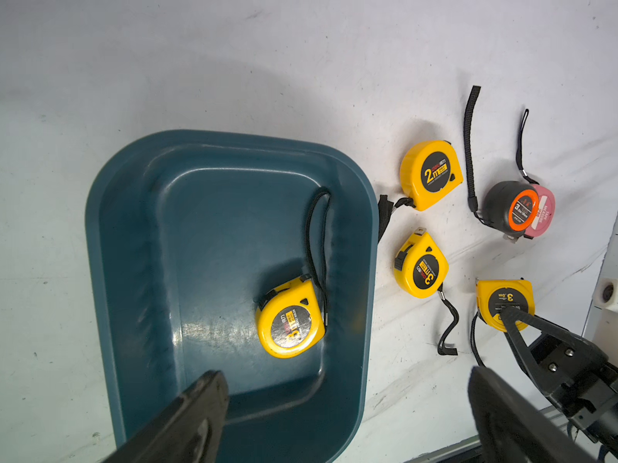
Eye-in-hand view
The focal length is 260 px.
[INFO] range to the spot at x=360, y=369: 210 mm
[INFO] the spot at x=375, y=36 camera depth: 216 mm
[INFO] the spot at x=163, y=348 depth: 220 mm
[INFO] d(the spot at x=146, y=412, the spot at x=375, y=36): 322 mm
[INFO] the spot at x=186, y=260 depth from viewpoint: 213 mm
[INFO] the spot at x=245, y=360 z distance from camera: 246 mm
[INFO] the spot at x=146, y=412 vs the spot at x=196, y=342 nearer: the spot at x=146, y=412
[INFO] est. distance the spot at x=360, y=369 to the spot at x=186, y=260: 161 mm
